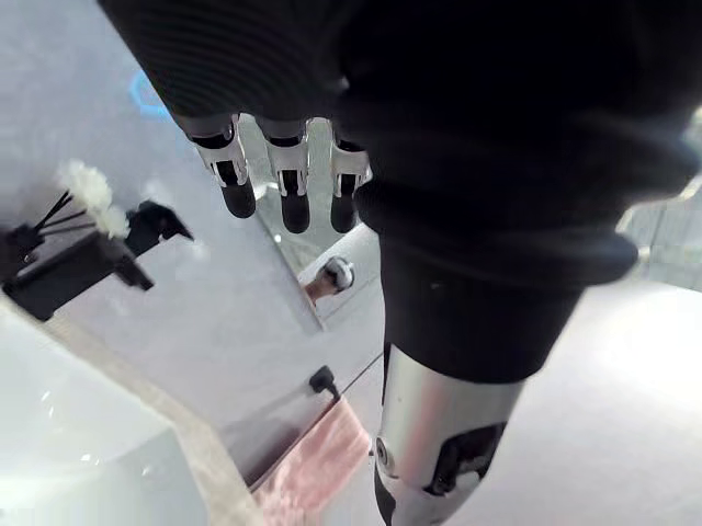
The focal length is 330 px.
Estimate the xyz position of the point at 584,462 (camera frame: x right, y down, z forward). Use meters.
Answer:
(0.599, 0.511, 0.890)

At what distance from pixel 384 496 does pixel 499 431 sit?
0.054 metres

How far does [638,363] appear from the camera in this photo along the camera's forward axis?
110.8 centimetres

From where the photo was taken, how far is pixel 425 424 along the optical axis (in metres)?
0.090

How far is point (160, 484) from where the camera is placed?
1.100ft

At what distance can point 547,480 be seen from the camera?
87.7 centimetres

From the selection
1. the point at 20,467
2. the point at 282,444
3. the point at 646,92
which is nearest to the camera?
the point at 646,92

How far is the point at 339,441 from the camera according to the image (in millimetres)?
784

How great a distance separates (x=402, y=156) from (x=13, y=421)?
0.386 m

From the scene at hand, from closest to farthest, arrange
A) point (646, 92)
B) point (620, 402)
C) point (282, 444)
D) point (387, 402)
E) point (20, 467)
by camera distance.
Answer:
1. point (646, 92)
2. point (387, 402)
3. point (20, 467)
4. point (282, 444)
5. point (620, 402)

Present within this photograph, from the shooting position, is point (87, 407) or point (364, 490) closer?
point (87, 407)

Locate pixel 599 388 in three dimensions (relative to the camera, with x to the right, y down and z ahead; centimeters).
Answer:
(76.1, 37.0, 106.0)

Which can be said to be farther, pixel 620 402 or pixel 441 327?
pixel 620 402

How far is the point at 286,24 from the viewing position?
0.062 meters

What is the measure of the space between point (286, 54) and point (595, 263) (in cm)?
7.3

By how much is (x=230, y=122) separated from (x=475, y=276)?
0.114 m

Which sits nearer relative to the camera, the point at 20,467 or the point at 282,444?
the point at 20,467

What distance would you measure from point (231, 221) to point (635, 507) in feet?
3.577

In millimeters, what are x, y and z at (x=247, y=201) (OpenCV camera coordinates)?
(-59, -37, 174)

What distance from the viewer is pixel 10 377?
266 millimetres

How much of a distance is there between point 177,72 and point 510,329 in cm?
9.9

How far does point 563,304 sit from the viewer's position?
0.225 feet

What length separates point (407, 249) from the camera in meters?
0.070
